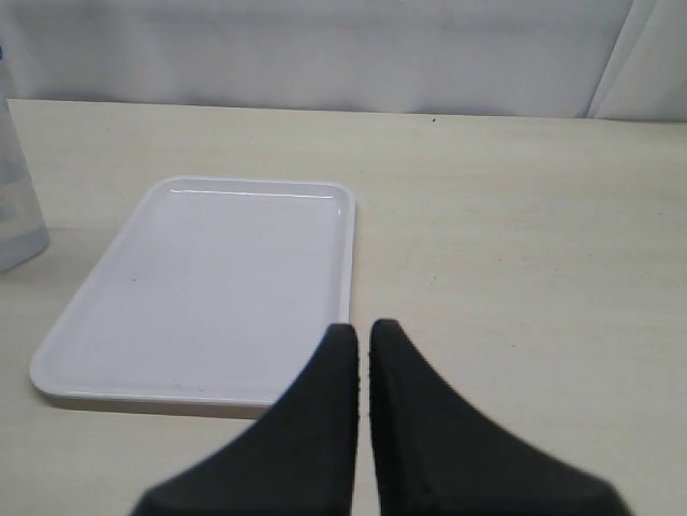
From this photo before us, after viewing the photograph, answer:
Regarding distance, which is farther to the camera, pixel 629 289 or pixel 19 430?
pixel 629 289

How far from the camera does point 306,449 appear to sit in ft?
0.21

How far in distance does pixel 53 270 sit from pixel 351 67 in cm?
43.4

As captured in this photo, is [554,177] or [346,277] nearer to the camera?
[346,277]

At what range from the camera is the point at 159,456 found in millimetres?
303

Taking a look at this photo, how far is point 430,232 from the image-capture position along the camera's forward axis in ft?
1.62

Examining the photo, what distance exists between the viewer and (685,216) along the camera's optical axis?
53.4 centimetres

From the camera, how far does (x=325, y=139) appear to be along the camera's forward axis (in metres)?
0.65

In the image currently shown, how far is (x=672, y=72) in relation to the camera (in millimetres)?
671

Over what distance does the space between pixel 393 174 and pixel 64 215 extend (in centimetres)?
32.9

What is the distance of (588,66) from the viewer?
0.68 metres

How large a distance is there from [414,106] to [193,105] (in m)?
0.30

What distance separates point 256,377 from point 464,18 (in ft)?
1.66

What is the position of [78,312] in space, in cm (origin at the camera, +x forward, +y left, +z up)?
(38.5, 19.0, -5.6)

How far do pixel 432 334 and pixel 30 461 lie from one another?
0.26 metres

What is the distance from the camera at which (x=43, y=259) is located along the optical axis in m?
0.44

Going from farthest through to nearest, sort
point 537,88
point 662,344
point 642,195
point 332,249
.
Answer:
point 537,88 → point 642,195 → point 332,249 → point 662,344

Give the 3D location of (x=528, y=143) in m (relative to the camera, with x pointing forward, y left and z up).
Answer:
(0.660, -0.231, 0.114)

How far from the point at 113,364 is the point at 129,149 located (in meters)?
0.33

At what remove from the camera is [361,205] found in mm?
529

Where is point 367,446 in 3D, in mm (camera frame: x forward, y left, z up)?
(315, -15, -125)

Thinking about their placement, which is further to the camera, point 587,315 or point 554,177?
point 554,177

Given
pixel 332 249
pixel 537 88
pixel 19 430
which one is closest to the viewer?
pixel 19 430
